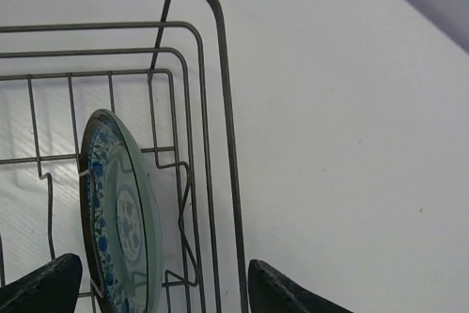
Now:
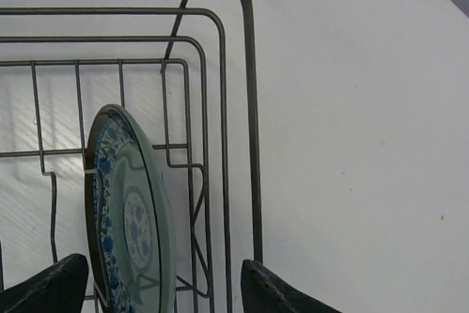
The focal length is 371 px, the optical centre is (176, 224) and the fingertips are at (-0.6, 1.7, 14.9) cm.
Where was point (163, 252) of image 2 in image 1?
[150, 242]
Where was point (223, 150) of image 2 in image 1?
[205, 151]
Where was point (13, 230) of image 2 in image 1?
[13, 234]
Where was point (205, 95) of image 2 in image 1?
[188, 101]
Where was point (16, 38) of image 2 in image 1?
[13, 54]
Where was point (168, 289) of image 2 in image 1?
[155, 278]
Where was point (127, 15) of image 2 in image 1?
[114, 30]
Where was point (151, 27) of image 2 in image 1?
[136, 40]
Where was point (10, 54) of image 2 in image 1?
[8, 69]
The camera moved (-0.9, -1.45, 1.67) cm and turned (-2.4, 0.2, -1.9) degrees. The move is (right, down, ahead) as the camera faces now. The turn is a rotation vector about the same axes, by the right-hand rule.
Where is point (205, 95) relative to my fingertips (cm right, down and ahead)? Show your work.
In image 1: (188, 101)
Lens distortion: small
Corrected for the turn = (188, 101) rotated by (2.4, -0.2, 1.9) degrees = (191, 84)
Parallax in x = 191 - 205 = -14 px
Pixels from centre = 191 - 176 = 15 px
Depth = (focal length * move right - pixels from centre * move ahead) / parallax = (371 * (-0.9) - 15 * 1.67) / (-14) = (-333.9 - 25.05) / (-14) = -358.95 / (-14) = 25.6 cm
Right of the camera = (x - centre x) * depth / focal length = (205 - 176) * 25.6 / 371 = 2.0 cm
Down from the camera = (y - centre y) * depth / focal length = (95 - 224) * 25.6 / 371 = -8.9 cm
Offset = (right, down, depth) - fingertips = (2.0, -8.9, 25.6) - (-0.6, 1.7, 14.9) = (2.6, -10.6, 10.7) cm
Would closing now pinch that exact spot? no
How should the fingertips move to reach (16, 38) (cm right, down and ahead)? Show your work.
In image 1: (13, 54)
Lens distortion: small
Corrected for the turn = (13, 54) rotated by (2.4, -0.2, 1.9) degrees = (14, 29)
Parallax in y = 29 - 38 = -9 px, too small to triangulate
Estimated depth ≈ 25.3 cm
Right of the camera ≈ -11.1 cm
Down from the camera ≈ -12.9 cm
Offset = (right, down, depth) - fingertips = (-11.1, -12.9, 25.3) - (-0.6, 1.7, 14.9) = (-10.5, -14.6, 10.4) cm
Would closing now pinch that exact spot? no
